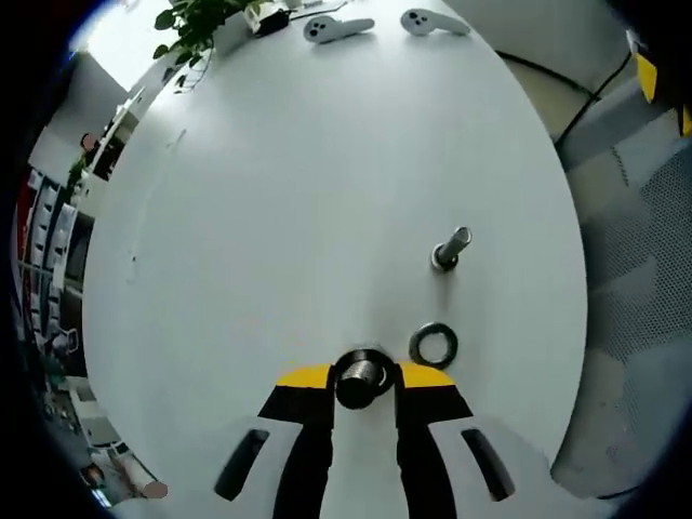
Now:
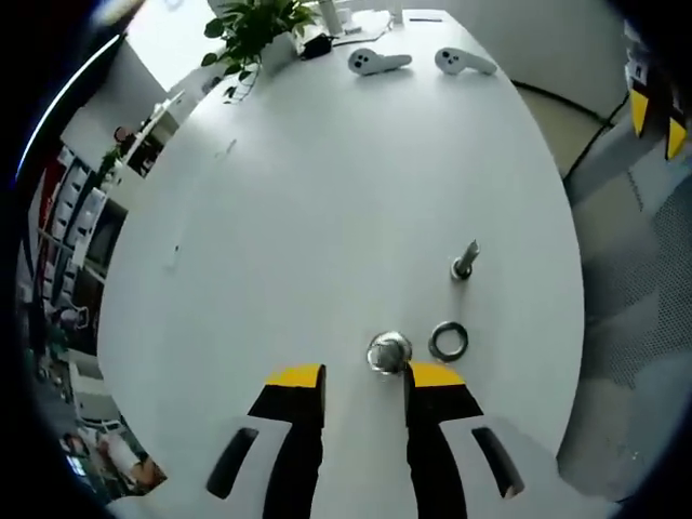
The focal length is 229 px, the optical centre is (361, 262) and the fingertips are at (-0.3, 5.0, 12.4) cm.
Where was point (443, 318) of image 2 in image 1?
[425, 317]
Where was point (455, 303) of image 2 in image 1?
[439, 297]
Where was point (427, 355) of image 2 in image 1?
[410, 361]
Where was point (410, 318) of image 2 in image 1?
[388, 320]
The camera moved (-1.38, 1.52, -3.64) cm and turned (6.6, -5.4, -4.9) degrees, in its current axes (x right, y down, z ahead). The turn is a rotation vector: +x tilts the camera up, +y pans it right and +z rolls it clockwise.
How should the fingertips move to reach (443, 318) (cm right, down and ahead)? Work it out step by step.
Match in image 1: (425, 317)
Lens distortion: small
Without the rotation = (425, 317) rotated by (-6.6, 5.4, 4.9) degrees = (445, 355)
Disparity in y = 355 − 318 = 37 px
Pixels from centre = 355 − 262 = 93 px
Depth = (focal length × move down − pixels from centre × move ahead) / disparity = (229 × 1.52 − 93 × (-3.64)) / 37 = (348.08 − (-338.52)) / 37 = 686.6 / 37 = 18.6 cm
Right of the camera ≈ 7.1 cm
Down from the camera ≈ 4.8 cm
From the fingertips = (right, down, depth) − fingertips = (7.1, 4.8, 18.6) − (-0.3, 5.0, 12.4) = (7.4, -0.2, 6.2) cm
Between the fingers? no
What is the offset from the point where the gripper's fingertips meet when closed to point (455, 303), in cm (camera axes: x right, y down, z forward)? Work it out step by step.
Match in image 1: (439, 297)
Lens distortion: small
Without the rotation = (439, 297) rotated by (-6.6, 5.4, 4.9) degrees = (462, 334)
Disparity in y = 334 − 303 = 31 px
Pixels from centre = 334 − 262 = 72 px
Depth = (focal length × move down − pixels from centre × move ahead) / disparity = (229 × 1.52 − 72 × (-3.64)) / 31 = (348.08 − (-262.08)) / 31 = 610.16 / 31 = 19.7 cm
Right of the camera ≈ 8.7 cm
Down from the camera ≈ 3.8 cm
From the fingertips = (right, down, depth) − fingertips = (8.7, 3.8, 19.7) − (-0.3, 5.0, 12.4) = (9.0, -1.2, 7.3) cm
Between the fingers? no
